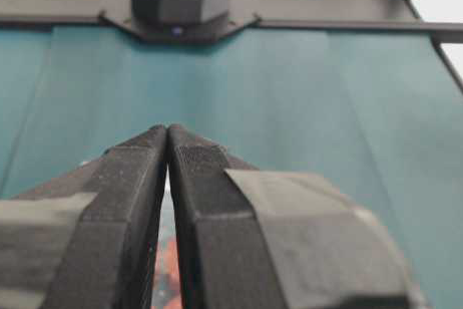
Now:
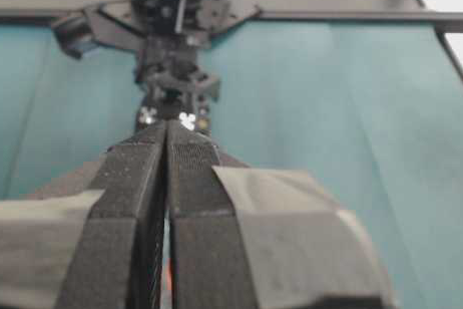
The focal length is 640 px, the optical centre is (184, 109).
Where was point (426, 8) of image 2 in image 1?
[422, 20]
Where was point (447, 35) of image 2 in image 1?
[443, 45]
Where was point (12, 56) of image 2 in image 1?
[13, 59]
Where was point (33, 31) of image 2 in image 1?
[34, 37]
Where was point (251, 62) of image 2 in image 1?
[250, 67]
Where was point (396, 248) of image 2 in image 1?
[395, 241]
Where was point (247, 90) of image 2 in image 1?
[246, 93]
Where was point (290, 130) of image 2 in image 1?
[288, 130]
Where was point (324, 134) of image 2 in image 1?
[322, 135]
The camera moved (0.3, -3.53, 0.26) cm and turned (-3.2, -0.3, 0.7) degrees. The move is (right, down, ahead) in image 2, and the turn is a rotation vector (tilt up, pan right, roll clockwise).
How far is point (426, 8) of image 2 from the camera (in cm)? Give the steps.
Same point in image 1: (422, 20)
Lens distortion: small
Without the rotation = (422, 20) rotated by (3.2, 0.3, -0.7) degrees = (427, -20)
Shift in y = -20 - 8 = -28 px
Pixels from centre = -20 - 109 = -129 px
Depth = (focal length · move down - pixels from centre · move ahead) / shift = (640 · (-3.53) - (-129) · 0.26) / (-28) = (-2259.2 - (-33.54)) / (-28) = -2225.66 / (-28) = 79.5 cm
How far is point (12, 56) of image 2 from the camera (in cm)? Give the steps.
Same point in image 1: (13, 59)
Lens distortion: small
Without the rotation = (13, 59) rotated by (3.2, 0.3, -0.7) degrees = (15, 25)
Shift in y = 25 - 56 = -31 px
Pixels from centre = 25 - 109 = -84 px
Depth = (focal length · move down - pixels from centre · move ahead) / shift = (640 · (-3.53) - (-84) · 0.26) / (-31) = (-2259.2 - (-21.84)) / (-31) = -2237.36 / (-31) = 72.2 cm
